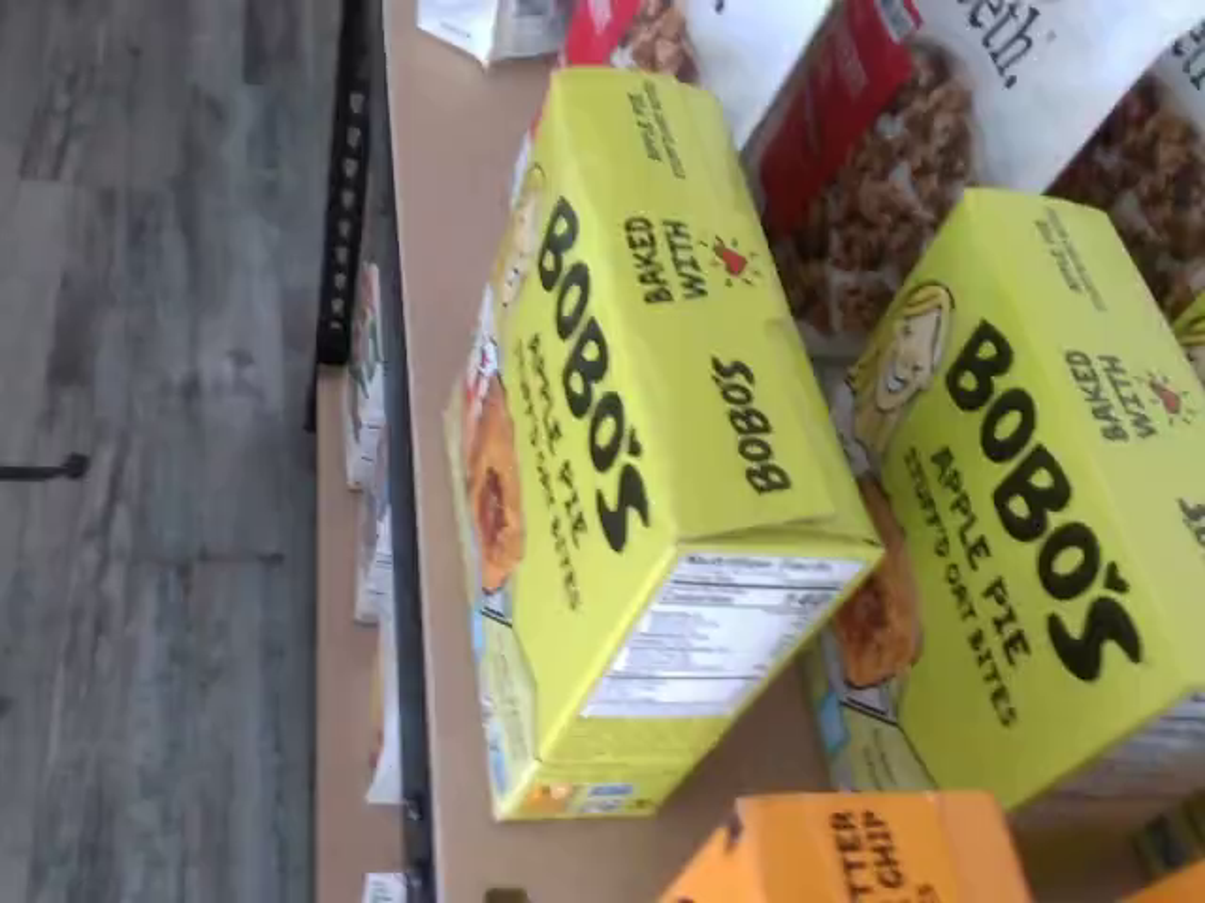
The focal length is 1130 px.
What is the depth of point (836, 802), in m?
0.193
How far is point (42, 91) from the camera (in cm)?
155.8
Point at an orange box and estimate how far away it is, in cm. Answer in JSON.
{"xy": [818, 847], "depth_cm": 18.8}
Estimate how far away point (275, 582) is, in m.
1.165
